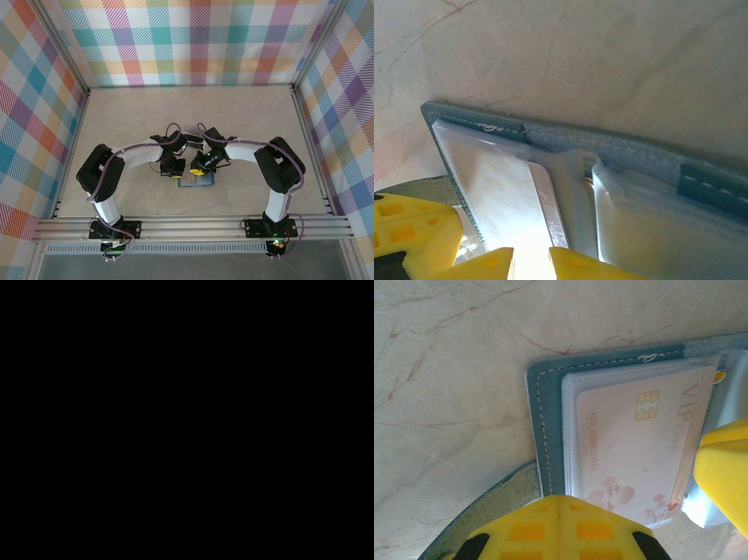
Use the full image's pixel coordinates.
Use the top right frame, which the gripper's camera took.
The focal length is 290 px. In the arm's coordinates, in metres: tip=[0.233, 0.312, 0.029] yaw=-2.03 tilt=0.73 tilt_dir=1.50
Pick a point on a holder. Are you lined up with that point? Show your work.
Holder: at (485, 126)
Where the gripper would land if lowered straight down: (548, 241)
Error right in the picture ≈ -0.028 m
Error up in the picture ≈ 0.033 m
Picture right, in the arm's axes = (cos(yaw), sin(yaw)) = (cos(-2.03), sin(-2.03)) = (-0.443, -0.896)
Picture up, in the arm's axes = (-sin(yaw), cos(yaw)) = (0.896, -0.443)
Move = error right · picture right + error up · picture up = -0.028 · (-0.443, -0.896) + 0.033 · (0.896, -0.443) = (0.042, 0.010) m
New position = tip + move = (0.233, 0.312) + (0.042, 0.010) = (0.275, 0.322) m
Distance to move = √(0.042² + 0.010²) = 0.043 m
Lined up (within 0.02 m)? 0.043 ≥ 0.02, so no
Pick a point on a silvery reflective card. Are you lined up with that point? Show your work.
Silvery reflective card: at (492, 188)
Where the gripper would land if lowered straight down: (548, 241)
Error right in the picture ≈ -0.025 m
Error up in the picture ≈ 0.010 m
Picture right, in the arm's axes = (cos(yaw), sin(yaw)) = (cos(-2.03), sin(-2.03)) = (-0.443, -0.896)
Picture up, in the arm's axes = (-sin(yaw), cos(yaw)) = (0.896, -0.443)
Move = error right · picture right + error up · picture up = -0.025 · (-0.443, -0.896) + 0.010 · (0.896, -0.443) = (0.020, 0.018) m
New position = tip + move = (0.233, 0.312) + (0.020, 0.018) = (0.253, 0.330) m
Distance to move = √(0.020² + 0.018²) = 0.027 m
Lined up (within 0.02 m)? 0.027 ≥ 0.02, so no
